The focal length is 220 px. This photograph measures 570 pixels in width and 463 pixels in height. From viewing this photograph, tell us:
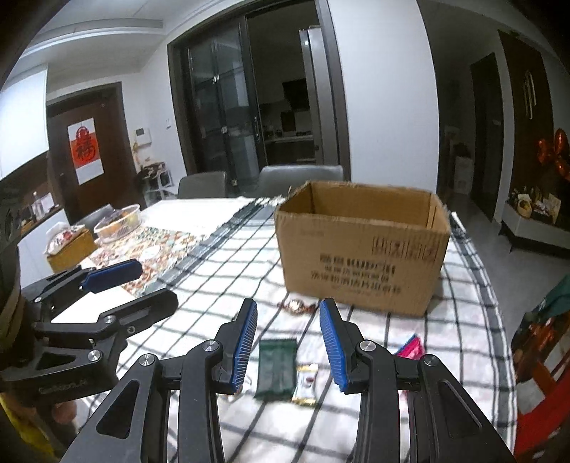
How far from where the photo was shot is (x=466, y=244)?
0.406 metres

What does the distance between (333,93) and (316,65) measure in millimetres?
361

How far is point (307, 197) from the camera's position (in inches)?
15.59

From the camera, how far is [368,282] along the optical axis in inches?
11.15

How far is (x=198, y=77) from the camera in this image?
4.786ft

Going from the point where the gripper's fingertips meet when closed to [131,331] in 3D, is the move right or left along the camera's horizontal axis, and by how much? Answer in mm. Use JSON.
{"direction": "left", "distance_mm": 84}

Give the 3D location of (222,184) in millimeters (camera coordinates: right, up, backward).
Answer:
(-301, 277, -938)

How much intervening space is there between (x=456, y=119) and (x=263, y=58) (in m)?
3.323

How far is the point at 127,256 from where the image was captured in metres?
0.587

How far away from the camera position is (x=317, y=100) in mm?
1384

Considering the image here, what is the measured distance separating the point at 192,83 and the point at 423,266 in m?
2.272

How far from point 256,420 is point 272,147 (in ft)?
12.513

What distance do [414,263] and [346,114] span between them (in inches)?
50.34

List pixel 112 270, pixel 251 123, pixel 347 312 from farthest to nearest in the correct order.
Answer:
pixel 251 123 > pixel 347 312 > pixel 112 270

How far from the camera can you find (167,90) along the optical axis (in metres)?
1.506

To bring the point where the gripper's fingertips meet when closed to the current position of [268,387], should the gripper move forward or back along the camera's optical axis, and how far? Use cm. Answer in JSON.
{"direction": "forward", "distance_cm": 9.0}

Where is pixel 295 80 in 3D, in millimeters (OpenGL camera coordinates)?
(114, 2692, -2852)

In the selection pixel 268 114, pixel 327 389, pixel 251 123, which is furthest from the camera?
pixel 268 114

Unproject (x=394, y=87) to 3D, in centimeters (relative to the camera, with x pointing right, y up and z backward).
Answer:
(62.9, 94.3, -94.1)

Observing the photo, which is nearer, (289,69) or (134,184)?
(134,184)

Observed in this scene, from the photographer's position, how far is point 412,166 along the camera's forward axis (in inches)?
45.87

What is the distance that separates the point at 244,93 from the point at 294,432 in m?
1.921

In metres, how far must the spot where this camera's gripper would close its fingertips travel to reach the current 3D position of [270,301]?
0.241

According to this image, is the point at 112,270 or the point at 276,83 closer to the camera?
the point at 112,270

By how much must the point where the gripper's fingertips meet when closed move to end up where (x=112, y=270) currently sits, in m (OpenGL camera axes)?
(-0.146, 0.016, -0.008)

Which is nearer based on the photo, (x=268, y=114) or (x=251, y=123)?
(x=251, y=123)

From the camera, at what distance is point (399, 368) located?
0.066 meters
